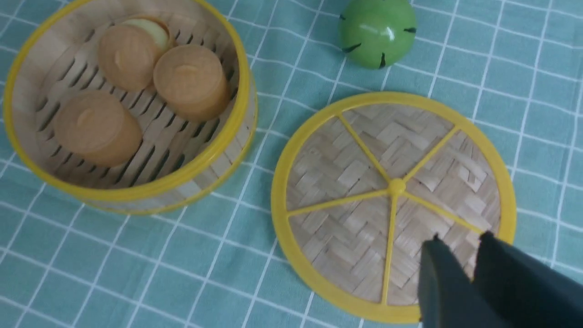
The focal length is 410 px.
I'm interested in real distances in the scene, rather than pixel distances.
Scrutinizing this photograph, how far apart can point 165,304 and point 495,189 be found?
317mm

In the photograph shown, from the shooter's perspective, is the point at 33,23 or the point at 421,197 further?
the point at 33,23

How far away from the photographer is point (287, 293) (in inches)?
14.73

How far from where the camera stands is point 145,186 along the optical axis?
0.347 meters

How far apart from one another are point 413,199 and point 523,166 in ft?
0.413

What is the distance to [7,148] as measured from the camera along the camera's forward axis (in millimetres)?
439

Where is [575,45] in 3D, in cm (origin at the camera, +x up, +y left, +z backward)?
(12.9, -30.1, -43.7)

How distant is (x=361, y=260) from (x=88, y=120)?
0.267m

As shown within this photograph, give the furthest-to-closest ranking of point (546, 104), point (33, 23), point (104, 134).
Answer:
1. point (33, 23)
2. point (546, 104)
3. point (104, 134)

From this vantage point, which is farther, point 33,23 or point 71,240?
point 33,23

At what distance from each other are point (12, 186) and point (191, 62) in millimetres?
232

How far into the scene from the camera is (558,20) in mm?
447

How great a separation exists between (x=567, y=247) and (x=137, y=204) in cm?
38.9

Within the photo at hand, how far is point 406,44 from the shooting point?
39.2 cm

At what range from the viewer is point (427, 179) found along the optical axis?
0.370 meters

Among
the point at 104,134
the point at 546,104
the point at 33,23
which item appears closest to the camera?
the point at 104,134

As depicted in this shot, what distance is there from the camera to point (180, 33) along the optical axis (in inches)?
17.05

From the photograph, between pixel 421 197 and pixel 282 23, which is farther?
pixel 282 23

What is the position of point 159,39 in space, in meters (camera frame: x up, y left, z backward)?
(0.125, 0.129, -0.405)

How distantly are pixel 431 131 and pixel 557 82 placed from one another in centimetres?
15.4

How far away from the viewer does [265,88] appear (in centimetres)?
44.1

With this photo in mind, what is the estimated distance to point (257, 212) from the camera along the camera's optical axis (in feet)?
1.310

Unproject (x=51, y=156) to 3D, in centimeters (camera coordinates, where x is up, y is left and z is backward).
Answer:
(1.1, 23.1, -40.0)
